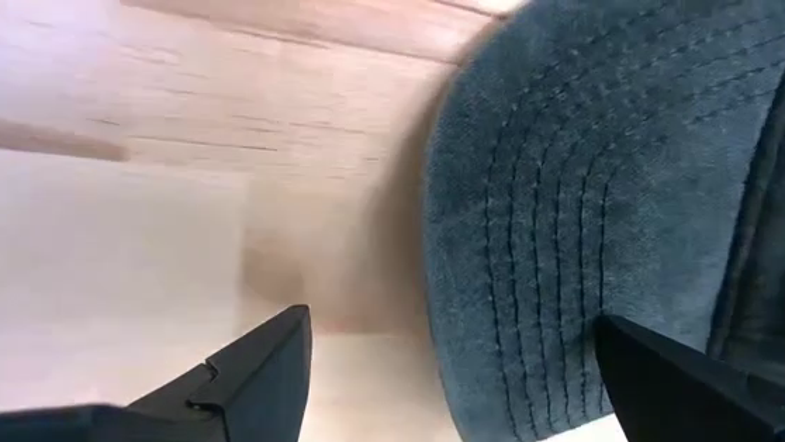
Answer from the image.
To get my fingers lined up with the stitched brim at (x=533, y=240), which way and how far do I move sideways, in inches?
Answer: 0.6 inches to the right
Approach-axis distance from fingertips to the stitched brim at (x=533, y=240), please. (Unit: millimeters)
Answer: 17 millimeters
